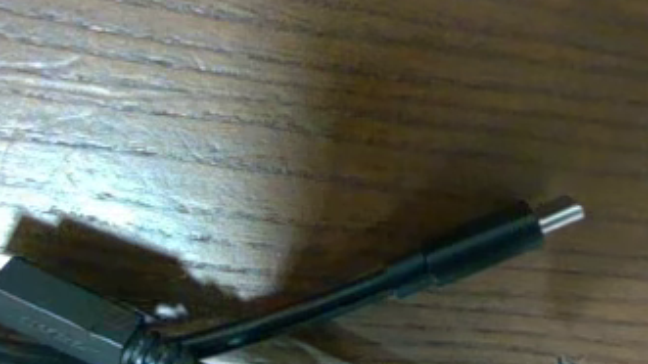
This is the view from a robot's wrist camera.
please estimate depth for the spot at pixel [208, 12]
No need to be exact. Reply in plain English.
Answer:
The spot at pixel [208, 12] lies at roughly 10 cm from the camera.
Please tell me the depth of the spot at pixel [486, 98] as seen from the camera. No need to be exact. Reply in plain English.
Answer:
The spot at pixel [486, 98] sits 10 cm from the camera.
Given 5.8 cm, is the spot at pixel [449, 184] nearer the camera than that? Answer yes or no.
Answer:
No.
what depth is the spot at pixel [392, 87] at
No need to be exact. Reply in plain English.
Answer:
The spot at pixel [392, 87] appears at a camera distance of 10 cm.
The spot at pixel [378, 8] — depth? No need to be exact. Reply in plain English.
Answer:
The depth of the spot at pixel [378, 8] is 10 cm.
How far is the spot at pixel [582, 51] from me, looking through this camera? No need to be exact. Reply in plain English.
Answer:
The picture puts the spot at pixel [582, 51] at a depth of 10 cm.
